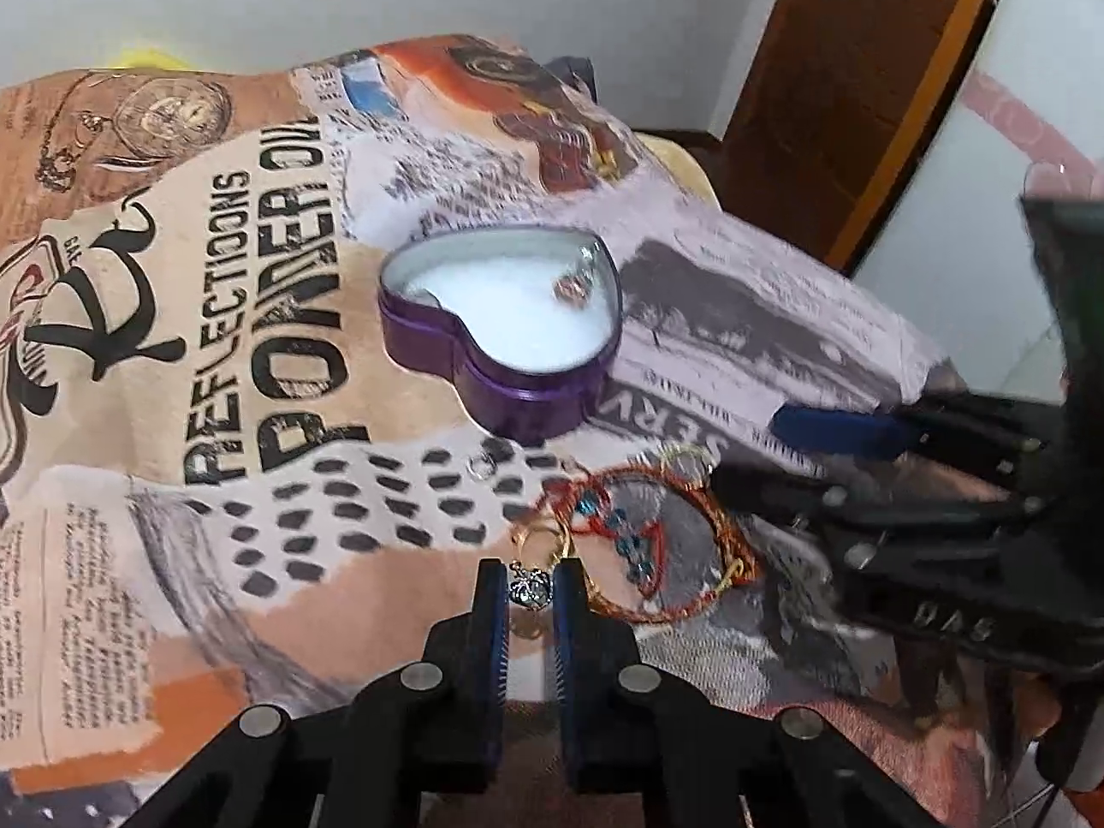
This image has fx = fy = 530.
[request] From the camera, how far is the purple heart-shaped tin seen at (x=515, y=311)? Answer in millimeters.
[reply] 203 millimeters
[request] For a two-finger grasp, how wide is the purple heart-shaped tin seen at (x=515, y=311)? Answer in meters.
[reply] 0.091 meters
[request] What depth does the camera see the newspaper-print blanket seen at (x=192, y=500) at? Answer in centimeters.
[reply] 14.1 centimeters
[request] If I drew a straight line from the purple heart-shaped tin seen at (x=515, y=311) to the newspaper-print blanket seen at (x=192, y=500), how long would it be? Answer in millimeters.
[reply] 138 millimeters
